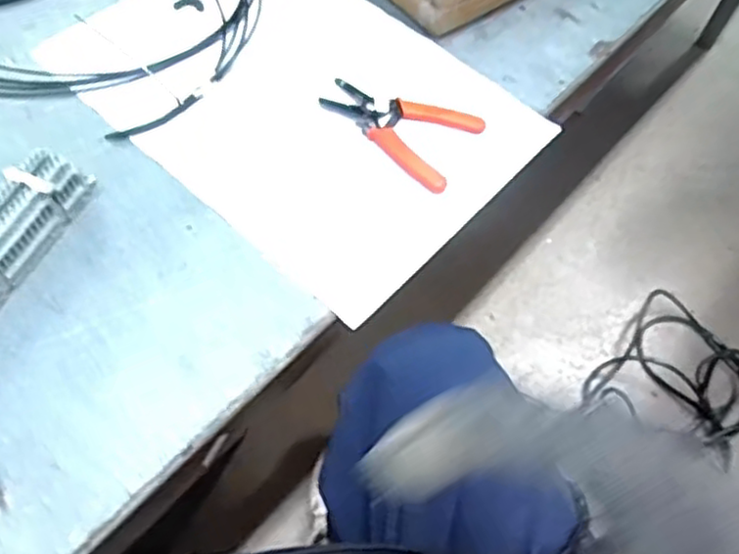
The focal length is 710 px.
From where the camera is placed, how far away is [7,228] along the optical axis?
0.533m

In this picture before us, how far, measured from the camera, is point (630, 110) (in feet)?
4.429

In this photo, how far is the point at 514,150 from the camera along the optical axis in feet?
2.202

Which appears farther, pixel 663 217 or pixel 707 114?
pixel 707 114

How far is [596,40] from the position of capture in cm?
77.8

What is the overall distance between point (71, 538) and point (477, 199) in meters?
0.415

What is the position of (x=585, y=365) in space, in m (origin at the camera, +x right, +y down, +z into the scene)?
(0.324, 0.133, 1.070)

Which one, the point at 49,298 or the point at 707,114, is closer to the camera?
the point at 49,298

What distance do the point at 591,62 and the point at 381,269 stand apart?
361mm

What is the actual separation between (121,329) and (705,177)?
3.670 feet

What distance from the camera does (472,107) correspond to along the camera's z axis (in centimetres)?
69.7

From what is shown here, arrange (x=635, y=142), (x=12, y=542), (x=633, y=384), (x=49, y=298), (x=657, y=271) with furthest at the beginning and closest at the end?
(x=635, y=142), (x=657, y=271), (x=633, y=384), (x=49, y=298), (x=12, y=542)

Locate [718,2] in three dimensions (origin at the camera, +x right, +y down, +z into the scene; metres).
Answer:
(0.745, -0.586, 1.519)

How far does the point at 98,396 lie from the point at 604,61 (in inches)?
24.08

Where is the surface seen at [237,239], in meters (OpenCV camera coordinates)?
(-0.111, -0.032, 0.599)

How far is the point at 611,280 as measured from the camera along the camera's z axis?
3.837 ft

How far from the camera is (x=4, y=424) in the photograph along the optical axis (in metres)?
0.506

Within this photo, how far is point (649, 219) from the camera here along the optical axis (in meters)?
1.225

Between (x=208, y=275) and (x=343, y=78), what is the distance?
252 mm

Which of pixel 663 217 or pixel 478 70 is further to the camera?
pixel 663 217

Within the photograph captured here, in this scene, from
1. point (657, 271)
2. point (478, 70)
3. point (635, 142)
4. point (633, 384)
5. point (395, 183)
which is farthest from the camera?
point (635, 142)

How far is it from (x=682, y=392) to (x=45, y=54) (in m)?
0.935

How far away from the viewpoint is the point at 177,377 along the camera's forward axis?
1.744 feet
